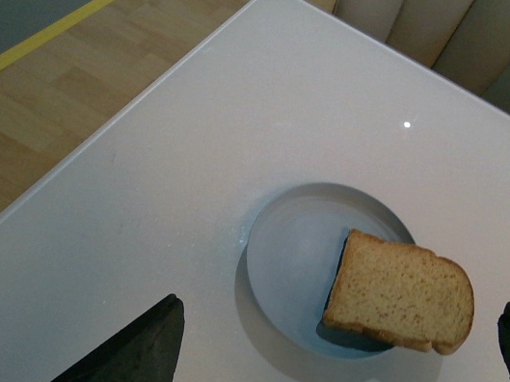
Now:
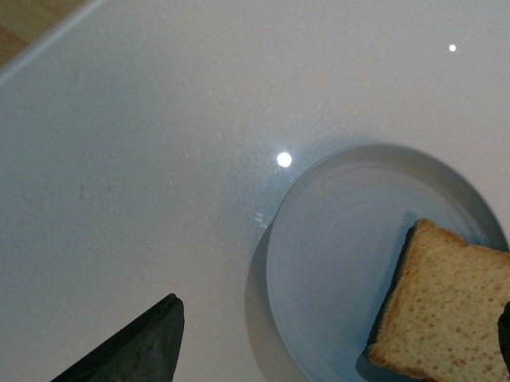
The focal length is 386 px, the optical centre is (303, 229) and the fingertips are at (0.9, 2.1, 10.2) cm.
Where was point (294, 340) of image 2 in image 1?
[272, 316]
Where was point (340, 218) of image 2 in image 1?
[296, 234]
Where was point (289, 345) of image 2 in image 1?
[267, 317]
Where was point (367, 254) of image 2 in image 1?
[317, 256]
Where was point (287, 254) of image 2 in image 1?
[261, 260]
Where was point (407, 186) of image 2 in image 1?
[341, 210]
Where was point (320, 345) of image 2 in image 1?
[290, 318]
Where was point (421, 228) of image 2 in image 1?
[352, 234]
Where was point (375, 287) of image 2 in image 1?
[325, 277]
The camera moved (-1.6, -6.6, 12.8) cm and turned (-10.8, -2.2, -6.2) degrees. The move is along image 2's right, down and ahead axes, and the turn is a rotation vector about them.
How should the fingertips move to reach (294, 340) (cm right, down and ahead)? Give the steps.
In image 1: (272, 316)
Lens distortion: small
Without the rotation = (272, 316) rotated by (10.8, 2.2, 6.2) degrees = (282, 239)
Shift in y = 239 - 340 = -101 px
Pixels from centre = 239 - 229 = 10 px
Depth = (focal length * move down - pixels from centre * move ahead) / shift = (386 * (-6.6) - 10 * 12.8) / (-101) = (-2547.6 - 128) / (-101) = -2675.6 / (-101) = 26.5 cm
Right of the camera = (x - centre x) * depth / focal length = (294 - 303) * 26.5 / 386 = -0.6 cm
Down from the camera = (y - centre y) * depth / focal length = (340 - 229) * 26.5 / 386 = 7.6 cm
Offset = (right, down, depth) - fingertips = (-0.6, 7.6, 26.5) - (0.9, 2.1, 10.2) = (-1.5, 5.5, 16.3) cm
Between the fingers? no
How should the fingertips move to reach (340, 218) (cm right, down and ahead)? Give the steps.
In image 1: (296, 234)
Lens distortion: small
Without the rotation = (296, 234) rotated by (10.8, 2.2, 6.2) degrees = (314, 161)
Shift in y = 161 - 218 = -57 px
Pixels from centre = 161 - 229 = -68 px
Depth = (focal length * move down - pixels from centre * move ahead) / shift = (386 * (-6.6) - (-68) * 12.8) / (-57) = (-2547.6 - (-870.4)) / (-57) = -1677.2 / (-57) = 29.4 cm
Right of the camera = (x - centre x) * depth / focal length = (340 - 303) * 29.4 / 386 = 2.8 cm
Down from the camera = (y - centre y) * depth / focal length = (218 - 229) * 29.4 / 386 = -0.8 cm
Offset = (right, down, depth) - fingertips = (2.8, -0.8, 29.4) - (0.9, 2.1, 10.2) = (1.9, -2.9, 19.2) cm
Between the fingers? no
